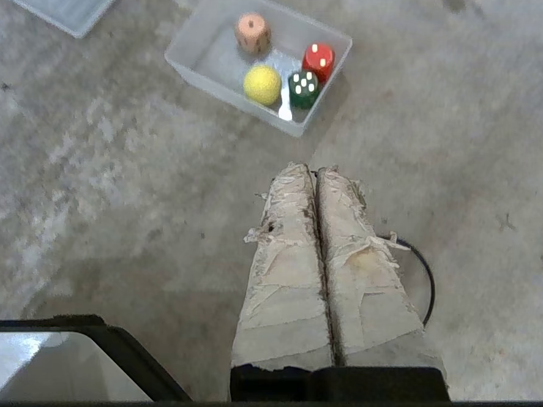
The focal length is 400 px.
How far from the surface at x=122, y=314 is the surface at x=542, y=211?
The surface at x=542, y=211 and the surface at x=122, y=314 sit about 70.3 cm from each other.
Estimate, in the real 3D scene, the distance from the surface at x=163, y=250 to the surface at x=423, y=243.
A straight line from the surface at x=163, y=250 to the surface at x=423, y=243 would be 42.6 cm long.
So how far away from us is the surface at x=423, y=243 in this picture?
The picture puts the surface at x=423, y=243 at a depth of 62.9 cm.
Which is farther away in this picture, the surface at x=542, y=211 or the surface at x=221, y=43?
Between the surface at x=542, y=211 and the surface at x=221, y=43, the one lying at greater depth is the surface at x=221, y=43.
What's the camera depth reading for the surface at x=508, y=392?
The estimated depth of the surface at x=508, y=392 from the camera is 57.5 cm.
